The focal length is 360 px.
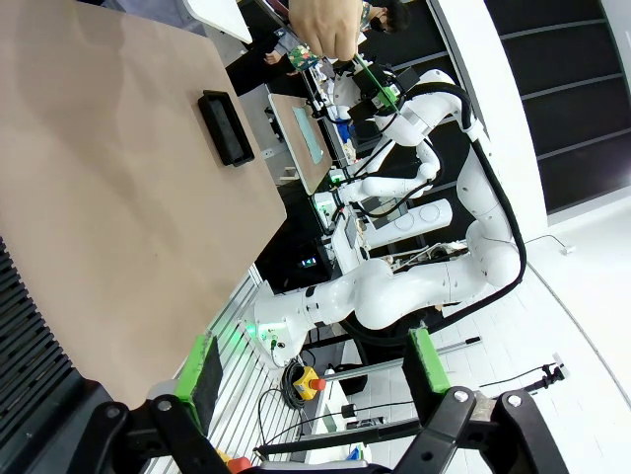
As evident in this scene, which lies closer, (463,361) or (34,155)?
(34,155)

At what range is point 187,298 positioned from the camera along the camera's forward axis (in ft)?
1.710

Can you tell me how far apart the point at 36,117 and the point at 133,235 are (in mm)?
210

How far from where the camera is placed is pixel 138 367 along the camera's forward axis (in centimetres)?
38.1

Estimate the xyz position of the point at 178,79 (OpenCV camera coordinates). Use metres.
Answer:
(-0.290, -0.348, 0.673)

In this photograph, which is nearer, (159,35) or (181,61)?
(159,35)

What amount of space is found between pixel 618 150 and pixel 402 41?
369.5 centimetres

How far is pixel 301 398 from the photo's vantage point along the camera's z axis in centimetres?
102.8

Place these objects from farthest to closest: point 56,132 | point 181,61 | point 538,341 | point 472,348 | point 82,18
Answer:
1. point 472,348
2. point 538,341
3. point 181,61
4. point 82,18
5. point 56,132

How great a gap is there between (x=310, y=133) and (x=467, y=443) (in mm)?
2439

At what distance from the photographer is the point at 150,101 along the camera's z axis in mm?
559

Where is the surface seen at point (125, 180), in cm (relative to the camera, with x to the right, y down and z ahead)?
(-27.0, -8.9, 45.8)

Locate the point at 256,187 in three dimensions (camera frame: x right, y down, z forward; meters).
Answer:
(-0.150, -0.145, 0.916)

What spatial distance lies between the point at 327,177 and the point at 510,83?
3174mm

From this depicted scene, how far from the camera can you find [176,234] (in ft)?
1.790

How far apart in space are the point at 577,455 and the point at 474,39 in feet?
14.823

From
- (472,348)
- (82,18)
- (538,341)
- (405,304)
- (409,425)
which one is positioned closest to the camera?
(82,18)

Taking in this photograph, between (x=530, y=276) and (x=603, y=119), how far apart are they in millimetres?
2771

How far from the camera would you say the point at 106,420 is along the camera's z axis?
8.5 cm

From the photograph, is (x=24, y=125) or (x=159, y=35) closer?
(x=24, y=125)

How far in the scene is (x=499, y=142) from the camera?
4.157 metres

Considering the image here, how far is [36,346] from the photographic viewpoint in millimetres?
242

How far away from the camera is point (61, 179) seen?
1.132ft
